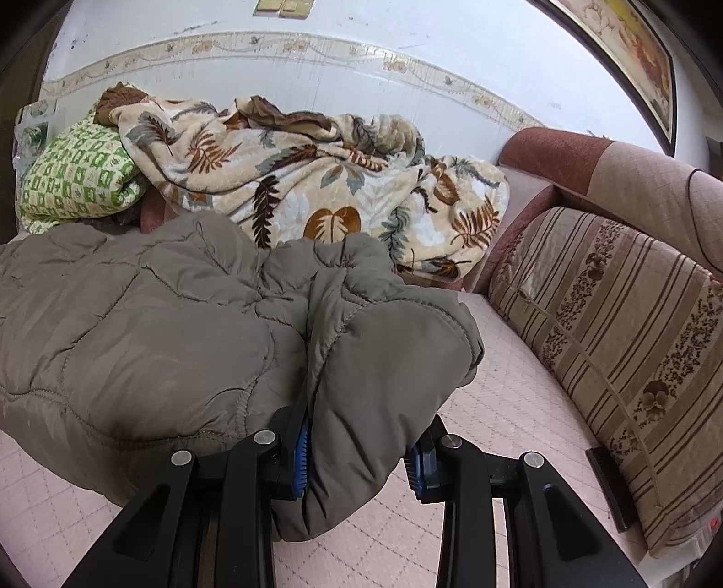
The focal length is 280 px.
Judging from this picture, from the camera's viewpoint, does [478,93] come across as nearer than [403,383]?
No

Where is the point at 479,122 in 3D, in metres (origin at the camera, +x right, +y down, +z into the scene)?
(0.388, -0.568, 0.743)

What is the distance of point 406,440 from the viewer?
7.1 cm

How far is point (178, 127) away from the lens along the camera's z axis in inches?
18.34

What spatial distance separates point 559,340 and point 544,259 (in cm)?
18.4

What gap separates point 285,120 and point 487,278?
2.064ft

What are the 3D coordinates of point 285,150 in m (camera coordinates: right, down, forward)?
(-0.154, -0.298, 0.512)

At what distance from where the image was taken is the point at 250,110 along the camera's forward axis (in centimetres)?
55.4

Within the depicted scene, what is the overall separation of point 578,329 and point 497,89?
80.9 centimetres

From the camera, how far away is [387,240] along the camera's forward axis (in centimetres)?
52.7

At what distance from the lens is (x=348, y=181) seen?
542 mm

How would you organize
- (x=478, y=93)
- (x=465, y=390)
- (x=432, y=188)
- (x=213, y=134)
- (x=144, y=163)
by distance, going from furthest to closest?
1. (x=478, y=93)
2. (x=432, y=188)
3. (x=213, y=134)
4. (x=144, y=163)
5. (x=465, y=390)

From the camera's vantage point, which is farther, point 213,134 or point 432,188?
point 432,188

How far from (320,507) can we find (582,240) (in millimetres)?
618

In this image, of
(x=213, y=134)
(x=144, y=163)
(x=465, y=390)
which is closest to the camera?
(x=465, y=390)

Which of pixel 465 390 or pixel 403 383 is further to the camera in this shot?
pixel 465 390

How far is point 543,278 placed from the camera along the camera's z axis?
0.51m

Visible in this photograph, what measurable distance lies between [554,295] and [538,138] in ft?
1.68

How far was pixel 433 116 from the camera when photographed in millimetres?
725

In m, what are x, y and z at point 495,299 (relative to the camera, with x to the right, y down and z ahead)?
(0.328, 0.010, 0.632)

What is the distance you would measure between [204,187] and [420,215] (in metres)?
0.45

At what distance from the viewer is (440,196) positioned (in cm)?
64.8

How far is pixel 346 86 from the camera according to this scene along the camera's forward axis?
0.66 m
